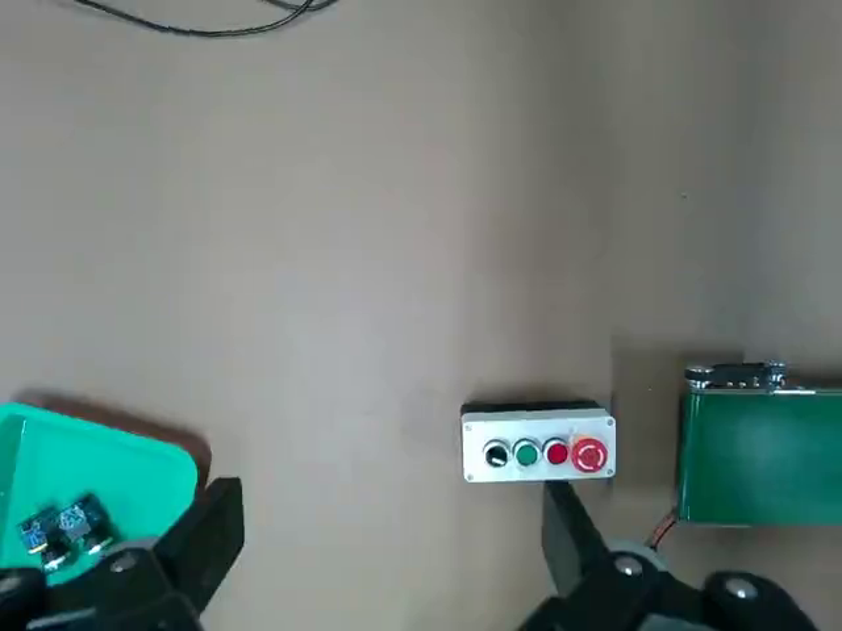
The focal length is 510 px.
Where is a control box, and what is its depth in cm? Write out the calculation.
Location: (559, 441)
Endpoints: (462, 444), (614, 440)
Size in pixels = √((614 - 462)² + (444 - 440)²) = 152 px
Real size ≈ 16.9 cm
Distance = focal length · real size / size in pixels = 510 · 16.9 / 152 = 56.7 cm
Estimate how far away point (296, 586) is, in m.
0.674
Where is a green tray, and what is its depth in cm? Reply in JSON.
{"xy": [57, 459], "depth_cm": 66.0}
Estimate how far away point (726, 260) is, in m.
0.600
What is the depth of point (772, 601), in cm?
8.6
